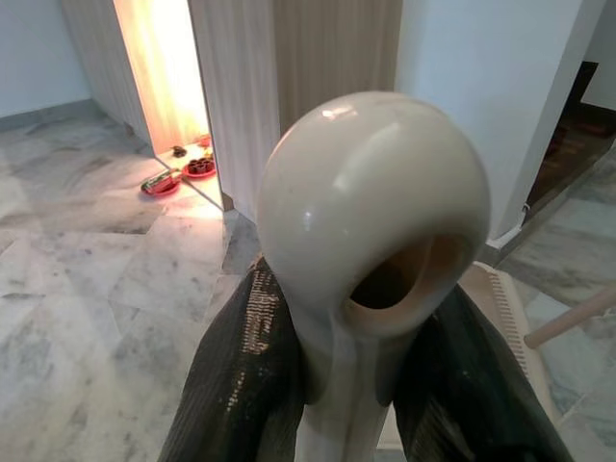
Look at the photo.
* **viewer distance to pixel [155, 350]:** 40 in
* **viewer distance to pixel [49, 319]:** 43 in
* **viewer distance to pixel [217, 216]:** 59 in
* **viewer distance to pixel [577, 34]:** 35 in
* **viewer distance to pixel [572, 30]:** 34 in
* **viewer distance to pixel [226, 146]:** 51 in
